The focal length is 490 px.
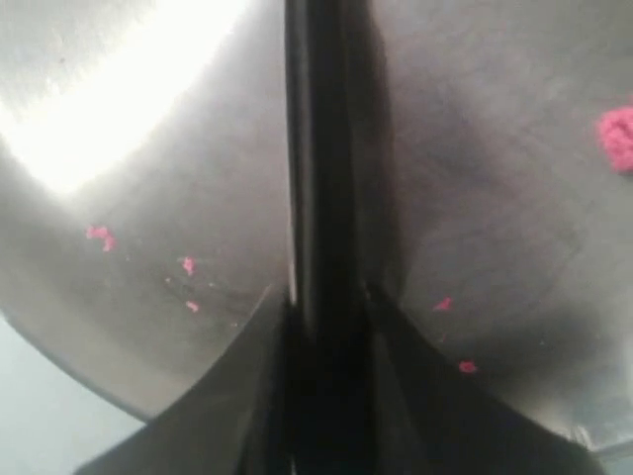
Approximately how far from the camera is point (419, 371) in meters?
0.076

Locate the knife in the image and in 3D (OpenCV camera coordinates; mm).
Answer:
(318,148), at (1, -15, 109)

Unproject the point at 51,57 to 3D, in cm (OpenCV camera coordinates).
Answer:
(-7.0, -4.2, 13.1)

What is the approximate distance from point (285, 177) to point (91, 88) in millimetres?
57

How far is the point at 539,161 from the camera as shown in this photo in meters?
0.109

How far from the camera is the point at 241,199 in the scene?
0.126 m

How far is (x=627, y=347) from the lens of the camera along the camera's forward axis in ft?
0.359

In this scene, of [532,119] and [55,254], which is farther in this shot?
[55,254]

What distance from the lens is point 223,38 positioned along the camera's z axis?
0.119 m

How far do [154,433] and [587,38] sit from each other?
0.108 metres

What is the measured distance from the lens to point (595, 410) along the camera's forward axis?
0.111 m

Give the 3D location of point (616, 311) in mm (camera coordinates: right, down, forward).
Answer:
(67, 21, 110)

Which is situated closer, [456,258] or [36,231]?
[456,258]

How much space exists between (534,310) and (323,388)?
53 millimetres

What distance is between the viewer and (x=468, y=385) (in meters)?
0.072

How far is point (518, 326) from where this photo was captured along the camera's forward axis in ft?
0.380

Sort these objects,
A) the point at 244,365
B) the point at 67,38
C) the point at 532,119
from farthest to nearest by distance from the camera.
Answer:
the point at 67,38 → the point at 532,119 → the point at 244,365

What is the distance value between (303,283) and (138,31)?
76mm

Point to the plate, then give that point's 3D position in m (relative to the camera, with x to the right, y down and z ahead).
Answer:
(147,129), at (-0.044, -0.023, 0.128)
